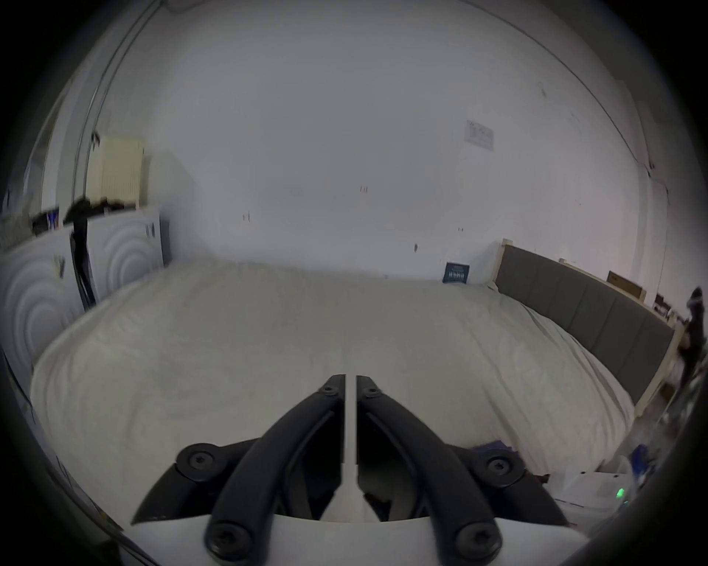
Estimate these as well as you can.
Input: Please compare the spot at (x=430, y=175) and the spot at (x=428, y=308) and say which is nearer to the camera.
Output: spot at (x=428, y=308)
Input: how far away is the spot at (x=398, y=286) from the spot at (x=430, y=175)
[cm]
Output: 64.9
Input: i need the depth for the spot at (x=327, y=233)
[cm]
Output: 110.7
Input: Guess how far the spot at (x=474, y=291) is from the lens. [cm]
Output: 104.0
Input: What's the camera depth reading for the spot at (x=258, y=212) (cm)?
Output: 104.3
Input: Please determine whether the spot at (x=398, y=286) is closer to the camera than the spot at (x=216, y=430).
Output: nope
